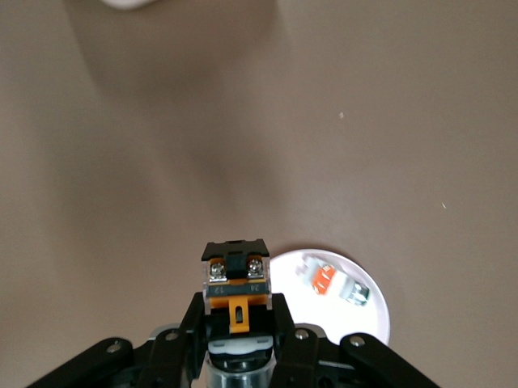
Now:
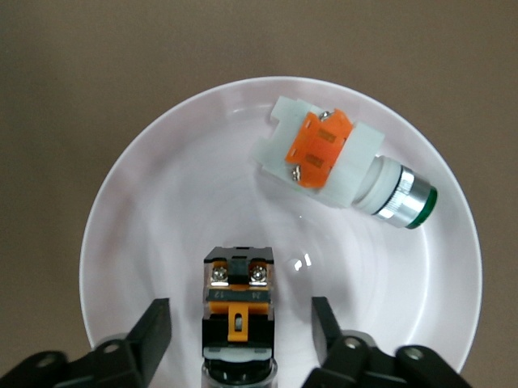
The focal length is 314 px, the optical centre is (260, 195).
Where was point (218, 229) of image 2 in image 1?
hidden
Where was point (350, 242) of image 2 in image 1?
[339, 306]
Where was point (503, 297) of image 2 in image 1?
[405, 326]
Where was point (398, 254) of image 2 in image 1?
[358, 311]
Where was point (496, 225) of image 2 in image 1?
[401, 297]
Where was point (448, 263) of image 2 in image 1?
[378, 315]
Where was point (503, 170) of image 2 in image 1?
[404, 273]
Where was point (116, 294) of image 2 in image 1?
hidden
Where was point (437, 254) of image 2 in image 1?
[374, 311]
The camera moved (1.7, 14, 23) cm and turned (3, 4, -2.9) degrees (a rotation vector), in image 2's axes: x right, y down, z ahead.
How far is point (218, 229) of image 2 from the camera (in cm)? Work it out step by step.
Match in image 1: hidden, so can't triangulate
Estimated depth ≈ 15.9 cm
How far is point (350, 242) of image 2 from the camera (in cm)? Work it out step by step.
Match in image 1: (339, 306)
Lens distortion: small
With the camera's turn undone = (339, 306) rotated by (-3, -4, 2.9) degrees = (311, 326)
Shift in y = 326 - 242 = 84 px
Pixels from centre = 326 - 195 = 131 px
Depth = (focal length * move down - pixels from centre * move ahead) / shift = (314 * 14 - 131 * 23) / 84 = (4396 - 3013) / 84 = 1383 / 84 = 16.5 cm
